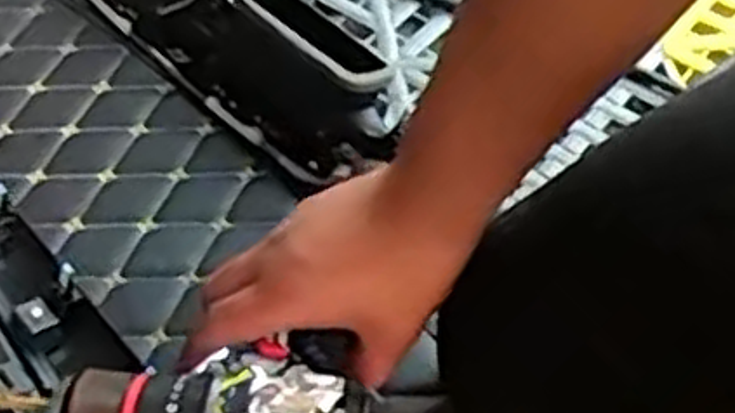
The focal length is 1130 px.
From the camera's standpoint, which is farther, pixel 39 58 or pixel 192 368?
pixel 39 58

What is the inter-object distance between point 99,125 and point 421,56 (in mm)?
235

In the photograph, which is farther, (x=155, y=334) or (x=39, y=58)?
(x=39, y=58)

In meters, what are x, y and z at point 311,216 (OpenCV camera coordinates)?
(-0.027, 0.004, 0.550)

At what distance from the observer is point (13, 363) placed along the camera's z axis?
23.18 inches

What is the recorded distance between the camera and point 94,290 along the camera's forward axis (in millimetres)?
649

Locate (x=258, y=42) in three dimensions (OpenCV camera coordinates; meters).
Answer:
(-0.074, -0.111, 0.754)

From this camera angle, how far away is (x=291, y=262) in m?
0.55

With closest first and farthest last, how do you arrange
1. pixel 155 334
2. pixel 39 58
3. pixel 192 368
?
pixel 192 368 → pixel 155 334 → pixel 39 58

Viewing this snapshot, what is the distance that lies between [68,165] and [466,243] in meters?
0.31

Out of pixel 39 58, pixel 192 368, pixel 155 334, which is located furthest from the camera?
pixel 39 58

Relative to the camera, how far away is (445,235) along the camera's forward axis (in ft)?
1.71

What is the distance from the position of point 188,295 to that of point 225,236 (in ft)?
0.16

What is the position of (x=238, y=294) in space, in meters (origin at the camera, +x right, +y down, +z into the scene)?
(-0.063, 0.043, 0.554)

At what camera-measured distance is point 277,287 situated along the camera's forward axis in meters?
0.54

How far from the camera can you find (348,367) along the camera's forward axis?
1.878ft

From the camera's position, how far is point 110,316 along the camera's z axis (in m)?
0.64

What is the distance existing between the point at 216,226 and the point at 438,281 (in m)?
0.20

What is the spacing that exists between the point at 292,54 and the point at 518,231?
0.868 feet

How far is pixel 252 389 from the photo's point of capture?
531 mm

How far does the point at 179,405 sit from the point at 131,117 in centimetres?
27.3

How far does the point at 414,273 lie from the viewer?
1.749 feet
